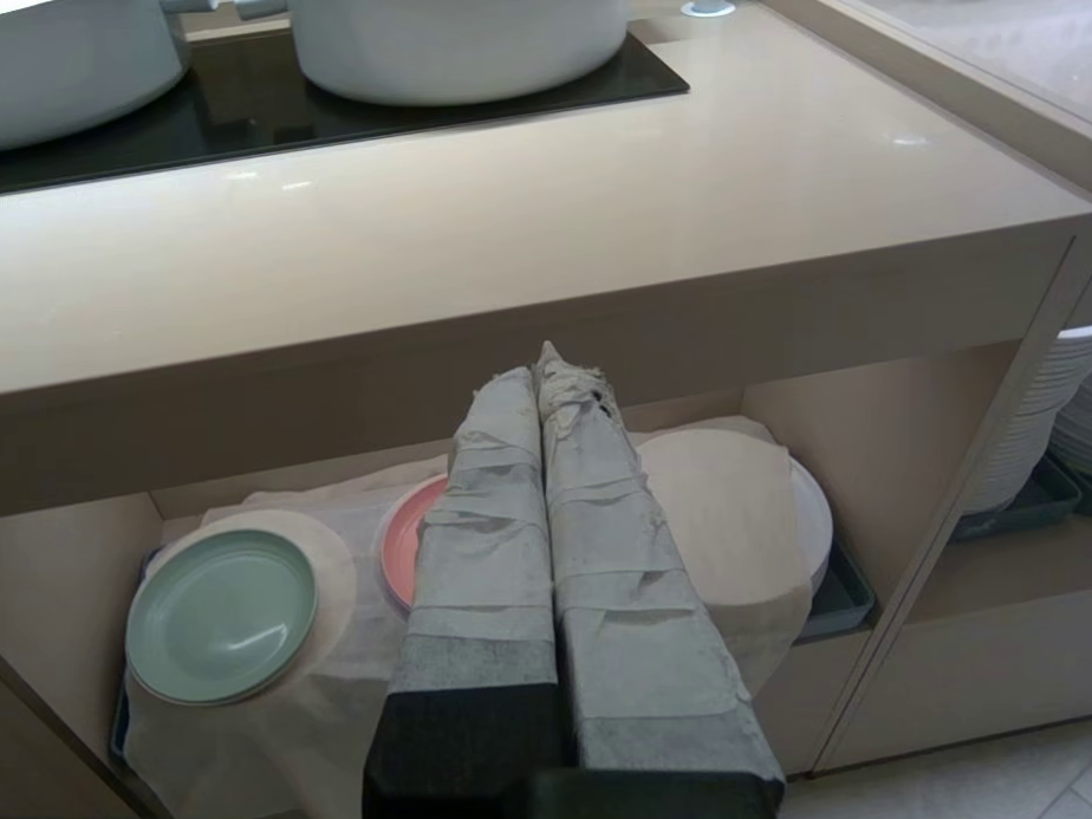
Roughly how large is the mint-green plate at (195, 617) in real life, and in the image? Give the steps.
Physical size ≈ 18.5 cm
Endpoints: (129, 617), (313, 617)
Size in the image = 313 - 129 = 184 px
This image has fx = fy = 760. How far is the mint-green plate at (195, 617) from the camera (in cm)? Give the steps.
Depth = focal length × physical size / size in the image = 760 × 18.5 / 184 = 76.4 cm
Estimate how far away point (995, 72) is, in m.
0.535
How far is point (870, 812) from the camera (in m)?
1.021
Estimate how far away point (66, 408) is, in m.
0.411
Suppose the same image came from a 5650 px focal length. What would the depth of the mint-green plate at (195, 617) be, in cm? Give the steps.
Depth = focal length × physical size / size in the image = 5650 × 18.5 / 184 = 568.1 cm
